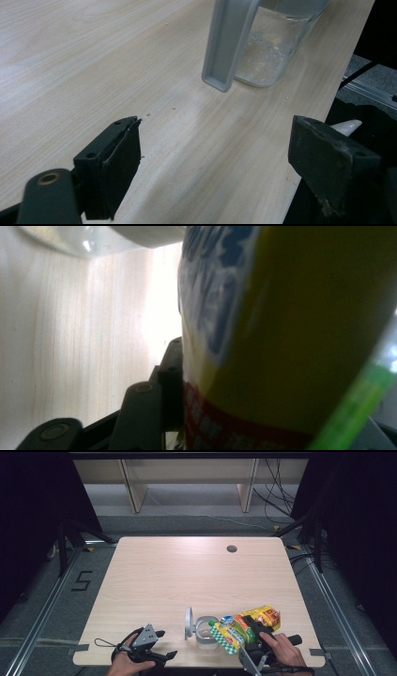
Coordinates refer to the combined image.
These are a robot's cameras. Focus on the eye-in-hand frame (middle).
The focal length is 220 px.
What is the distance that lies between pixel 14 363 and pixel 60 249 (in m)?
0.085

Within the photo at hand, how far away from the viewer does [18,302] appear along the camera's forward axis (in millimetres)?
140

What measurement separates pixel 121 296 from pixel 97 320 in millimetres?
36

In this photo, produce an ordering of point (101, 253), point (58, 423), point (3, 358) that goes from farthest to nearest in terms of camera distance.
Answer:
point (101, 253)
point (3, 358)
point (58, 423)

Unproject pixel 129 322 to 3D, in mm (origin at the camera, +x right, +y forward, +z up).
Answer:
(-72, 228, 16)

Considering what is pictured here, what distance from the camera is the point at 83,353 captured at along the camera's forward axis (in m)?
0.185

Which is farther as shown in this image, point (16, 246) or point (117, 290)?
point (117, 290)

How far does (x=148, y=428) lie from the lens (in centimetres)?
6.2

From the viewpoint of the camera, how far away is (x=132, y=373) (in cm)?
23.8

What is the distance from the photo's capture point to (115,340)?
0.214 meters

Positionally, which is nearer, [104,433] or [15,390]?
[104,433]

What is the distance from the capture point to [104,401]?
0.689 feet

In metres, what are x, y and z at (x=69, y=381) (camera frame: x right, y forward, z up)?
(-0.104, 0.176, -0.035)

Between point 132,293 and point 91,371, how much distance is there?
0.087m

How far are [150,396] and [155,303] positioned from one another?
0.200 meters

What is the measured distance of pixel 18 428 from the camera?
5.80 inches

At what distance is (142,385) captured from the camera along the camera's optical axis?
0.082 m

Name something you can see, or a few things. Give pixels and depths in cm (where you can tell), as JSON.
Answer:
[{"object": "bag", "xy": [292, 319]}, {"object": "jar", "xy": [82, 236], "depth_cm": 17.2}]
